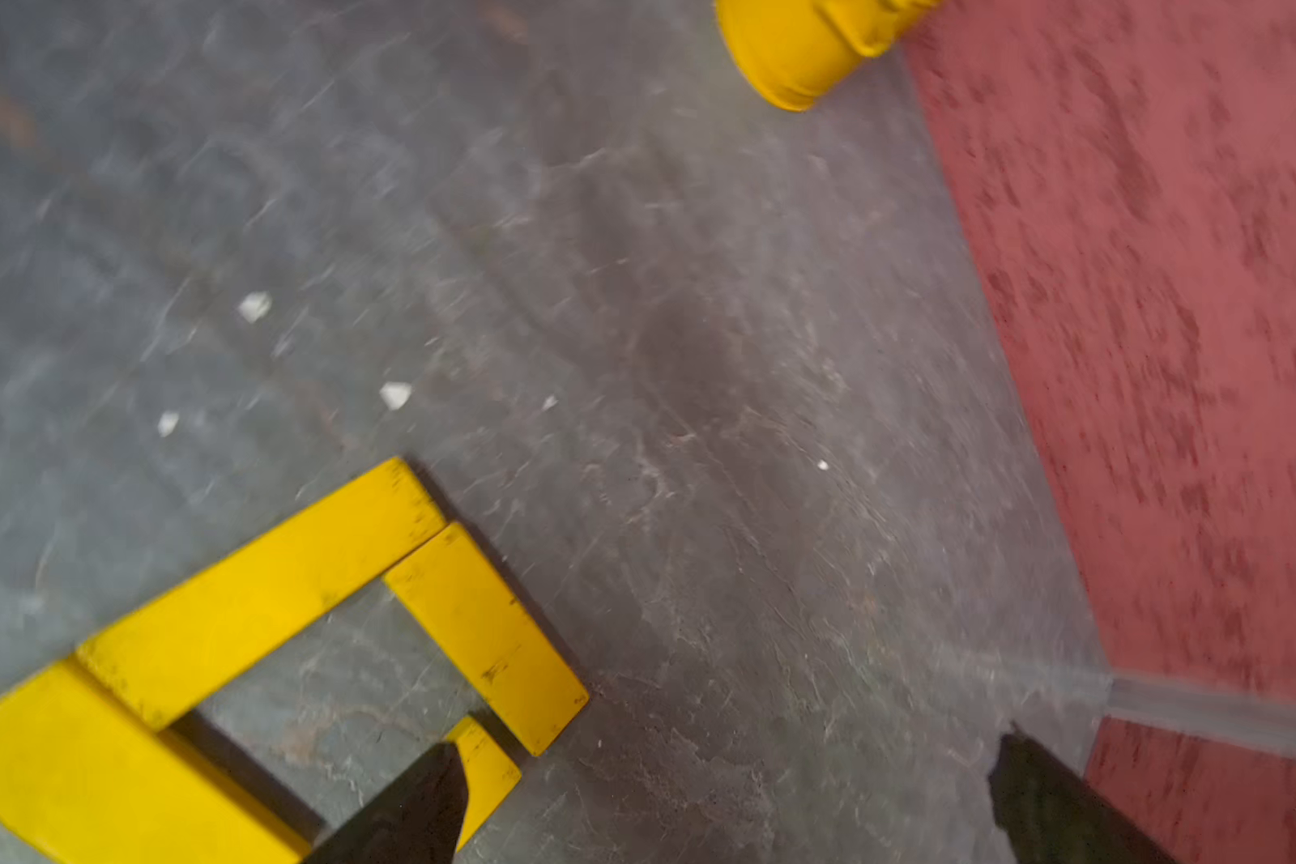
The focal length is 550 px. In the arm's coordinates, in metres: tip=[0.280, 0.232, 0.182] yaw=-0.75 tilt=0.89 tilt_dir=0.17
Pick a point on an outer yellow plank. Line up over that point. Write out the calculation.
Outer yellow plank: at (100, 789)
Going straight down, the gripper lands at: (501, 672)
Error right in the picture: about -0.103 m
Error up in the picture: about -0.020 m
Picture right, in the arm's axes = (cos(yaw), sin(yaw)) = (cos(-0.75), sin(-0.75)) = (0.732, -0.682)
Picture up, in the arm's axes = (-sin(yaw), cos(yaw)) = (0.682, 0.732)
Move = error right * picture right + error up * picture up = -0.103 * (0.732, -0.682) + (-0.020) * (0.682, 0.732) = (-0.089, 0.056) m
New position = tip + move = (0.280, 0.232) + (-0.089, 0.056) = (0.191, 0.288) m
Distance to move = sqrt((-0.089)^2 + 0.056^2) = 0.105 m
Already lined up (within 0.02 m)? 0.105 >= 0.02, so no
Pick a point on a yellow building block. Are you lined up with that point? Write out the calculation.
Yellow building block: at (489, 769)
Going straight down, the gripper lands at: (501, 672)
Error right in the picture: about -0.001 m
Error up in the picture: about -0.033 m
Picture right, in the arm's axes = (cos(yaw), sin(yaw)) = (cos(-0.75), sin(-0.75)) = (0.732, -0.682)
Picture up, in the arm's axes = (-sin(yaw), cos(yaw)) = (0.682, 0.732)
Move = error right * picture right + error up * picture up = -0.001 * (0.732, -0.682) + (-0.033) * (0.682, 0.732) = (-0.023, -0.023) m
New position = tip + move = (0.280, 0.232) + (-0.023, -0.023) = (0.257, 0.209) m
Distance to move = sqrt((-0.023)^2 + (-0.023)^2) = 0.033 m
Lined up (within 0.02 m)? 0.033 >= 0.02, so no
